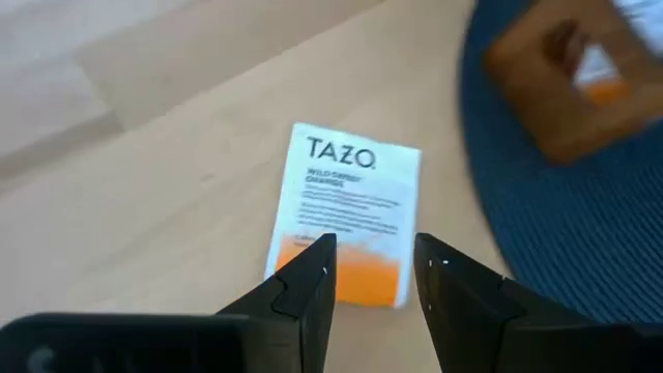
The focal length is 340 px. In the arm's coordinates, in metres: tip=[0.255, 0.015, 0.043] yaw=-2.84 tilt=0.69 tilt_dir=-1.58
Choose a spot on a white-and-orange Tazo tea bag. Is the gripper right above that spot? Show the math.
White-and-orange Tazo tea bag: at (347, 230)
Spot straight below the gripper: (331, 261)
Offset right in the picture ≈ 0.008 m
Offset up in the picture ≈ 0.014 m
Picture right, in the arm's axes = (cos(yaw), sin(yaw)) = (cos(-2.84), sin(-2.84)) = (-0.955, -0.297)
Picture up, in the arm's axes = (-sin(yaw), cos(yaw)) = (0.297, -0.955)
Move = offset right × picture right + offset up × picture up = 0.008 × (-0.955, -0.297) + 0.014 × (0.297, -0.955) = (-0.003, -0.016) m
Target = tip + move = (0.255, 0.015) + (-0.003, -0.016) = (0.252, -0.001) m
Length of the move = √((-0.003)² + (-0.016)²) = 0.016 m
Lined up (within 0.02 m)? 0.016 < 0.02, so yes
